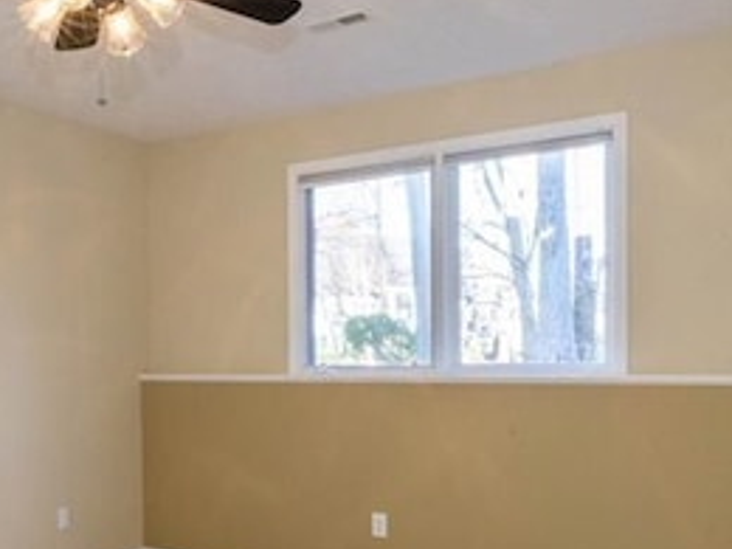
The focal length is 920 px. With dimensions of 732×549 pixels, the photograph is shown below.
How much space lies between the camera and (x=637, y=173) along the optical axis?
4151 mm

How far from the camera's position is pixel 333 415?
466 cm

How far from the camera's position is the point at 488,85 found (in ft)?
14.6

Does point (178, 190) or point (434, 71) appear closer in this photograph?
point (434, 71)

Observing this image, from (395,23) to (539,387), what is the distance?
1.68 meters

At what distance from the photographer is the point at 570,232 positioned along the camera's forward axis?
433 centimetres

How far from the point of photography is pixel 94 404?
4787 mm

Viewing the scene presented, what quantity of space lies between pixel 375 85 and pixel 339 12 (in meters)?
0.98

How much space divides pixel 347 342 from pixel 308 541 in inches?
41.0

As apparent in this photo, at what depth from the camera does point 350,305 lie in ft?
15.8

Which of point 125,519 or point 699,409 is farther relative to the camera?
point 125,519

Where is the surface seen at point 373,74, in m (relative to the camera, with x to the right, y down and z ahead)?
(0.01, -0.89, 4.31)

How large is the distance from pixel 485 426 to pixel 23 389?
7.25 ft

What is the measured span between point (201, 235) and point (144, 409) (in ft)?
3.44

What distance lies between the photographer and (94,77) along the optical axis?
13.5ft

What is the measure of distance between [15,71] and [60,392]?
5.35ft

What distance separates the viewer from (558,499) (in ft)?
13.7

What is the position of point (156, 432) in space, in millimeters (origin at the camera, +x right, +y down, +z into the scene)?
(-1192, 895, 5081)

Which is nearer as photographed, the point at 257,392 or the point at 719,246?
the point at 719,246

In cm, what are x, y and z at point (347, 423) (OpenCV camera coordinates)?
(-11, 75, 463)

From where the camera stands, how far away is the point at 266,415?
4.83 m
